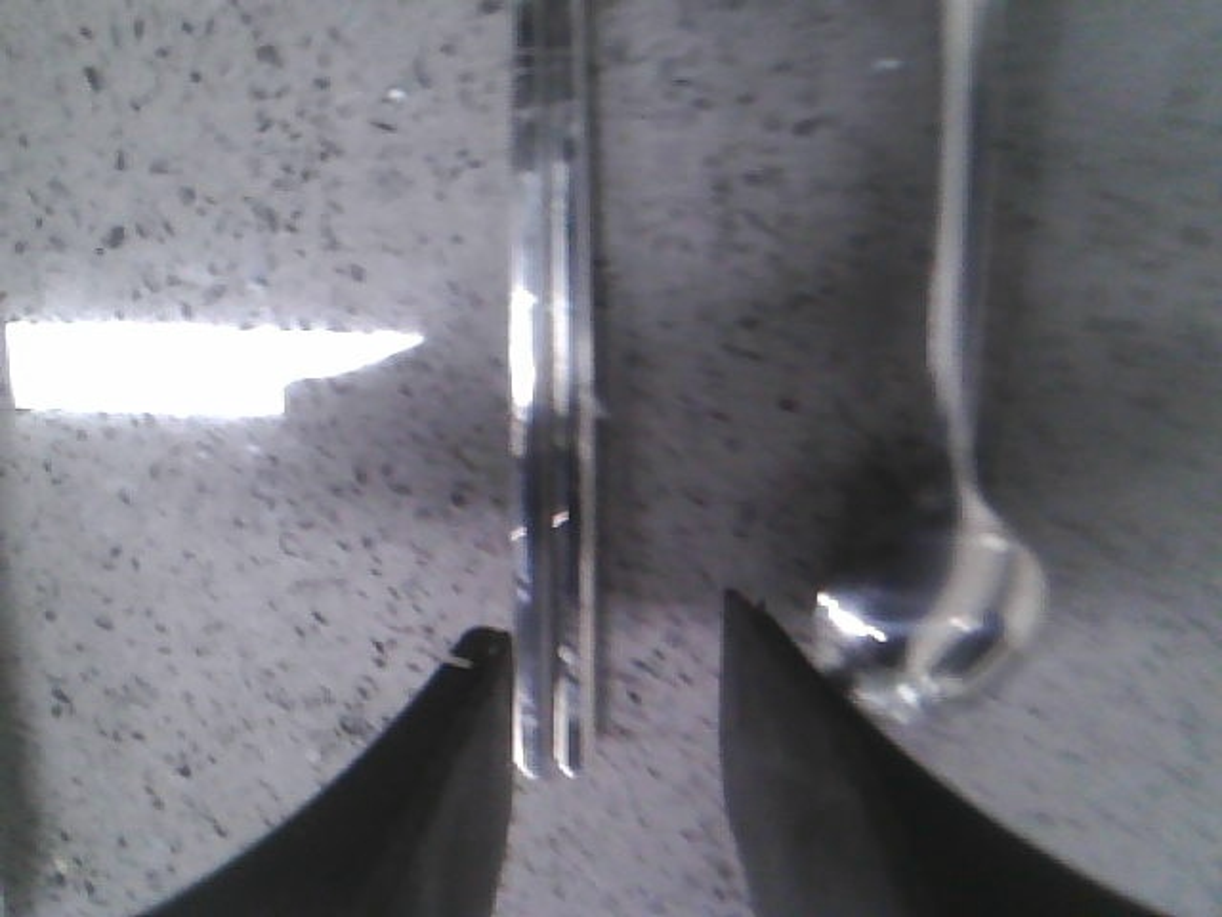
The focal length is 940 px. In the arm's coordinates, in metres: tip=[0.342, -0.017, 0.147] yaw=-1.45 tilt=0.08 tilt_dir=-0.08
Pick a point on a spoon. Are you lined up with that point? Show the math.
Spoon: pixel (913, 629)
Where the gripper would land: (621, 560)
Offset right in the image ~ 0.051 m
Offset up in the image ~ -0.014 m
Image right, in the arm's axes = (cos(yaw), sin(yaw)) = (cos(-1.45), sin(-1.45)) = (0.121, -0.993)
Image up, in the arm's axes = (-sin(yaw), cos(yaw)) = (0.993, 0.121)
Move = offset right * image right + offset up * image up = 0.051 * (0.121, -0.993) + (-0.014) * (0.993, 0.121) = (-0.008, -0.052) m
Target = tip + move = (0.342, -0.017) + (-0.008, -0.052) = (0.334, -0.069) m
Length of the move = sqrt((-0.008)**2 + (-0.052)**2) = 0.053 m
Lined up (within 0.02 m)? 0.053 >= 0.02, so no
